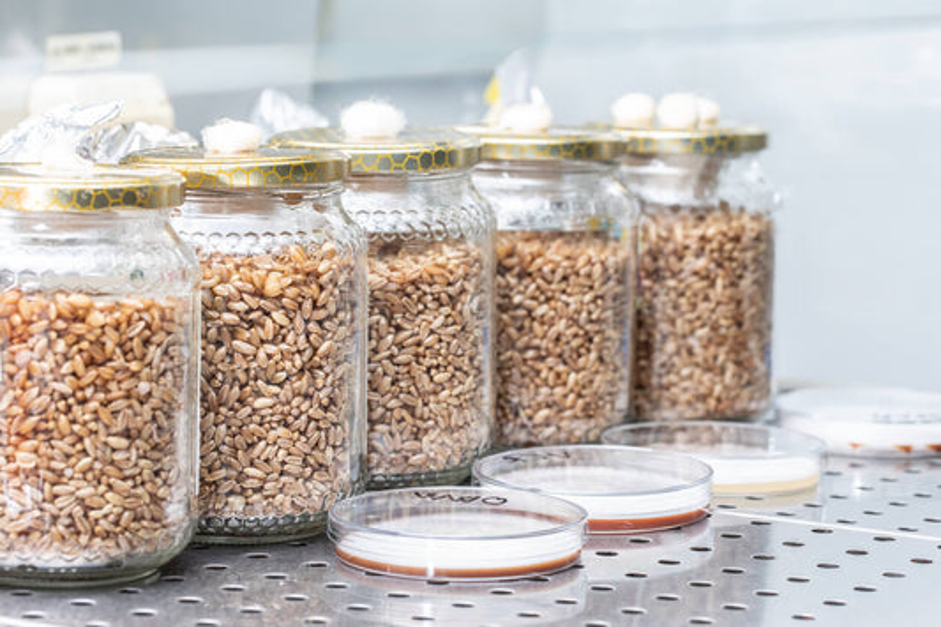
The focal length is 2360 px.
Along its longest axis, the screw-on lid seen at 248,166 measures 3.2 inches.
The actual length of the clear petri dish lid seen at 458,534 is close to 3.6 inches.
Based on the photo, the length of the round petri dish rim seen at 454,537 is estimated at 3.6 inches.
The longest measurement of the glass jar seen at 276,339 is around 5.6 inches.
